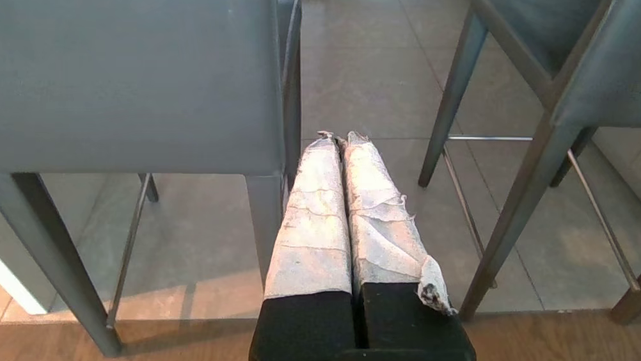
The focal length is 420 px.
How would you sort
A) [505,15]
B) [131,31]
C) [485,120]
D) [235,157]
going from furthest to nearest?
[485,120] > [505,15] > [235,157] > [131,31]

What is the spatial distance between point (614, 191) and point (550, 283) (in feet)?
1.381

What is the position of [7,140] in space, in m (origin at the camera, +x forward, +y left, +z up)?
(0.422, 0.333, 0.043)

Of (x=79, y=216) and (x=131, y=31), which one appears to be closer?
(x=131, y=31)

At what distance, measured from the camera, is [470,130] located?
138.5 centimetres

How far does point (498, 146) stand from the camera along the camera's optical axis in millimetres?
1334

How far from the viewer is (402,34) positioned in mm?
1856

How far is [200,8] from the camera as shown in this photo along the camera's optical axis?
1.061 ft

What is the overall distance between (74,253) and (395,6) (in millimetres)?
1903

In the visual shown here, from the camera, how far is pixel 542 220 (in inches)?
44.63

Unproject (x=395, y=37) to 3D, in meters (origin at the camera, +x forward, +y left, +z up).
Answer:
(1.835, -0.333, 0.635)

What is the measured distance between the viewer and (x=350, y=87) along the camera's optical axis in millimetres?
1551

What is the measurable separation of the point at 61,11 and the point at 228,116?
163 mm

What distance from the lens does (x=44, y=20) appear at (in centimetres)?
32.6

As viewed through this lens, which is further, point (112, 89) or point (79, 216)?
point (79, 216)

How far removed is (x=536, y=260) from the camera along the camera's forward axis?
1.044 meters

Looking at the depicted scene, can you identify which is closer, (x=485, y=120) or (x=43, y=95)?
(x=43, y=95)

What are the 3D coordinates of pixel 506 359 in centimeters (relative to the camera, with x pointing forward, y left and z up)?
(87.4, -38.6, -37.0)

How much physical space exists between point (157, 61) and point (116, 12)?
0.050 metres

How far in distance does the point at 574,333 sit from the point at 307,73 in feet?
3.889

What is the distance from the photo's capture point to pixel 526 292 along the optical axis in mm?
983

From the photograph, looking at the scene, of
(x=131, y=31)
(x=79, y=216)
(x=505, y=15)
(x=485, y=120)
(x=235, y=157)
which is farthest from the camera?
(x=485, y=120)

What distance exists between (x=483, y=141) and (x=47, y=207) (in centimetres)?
121.9
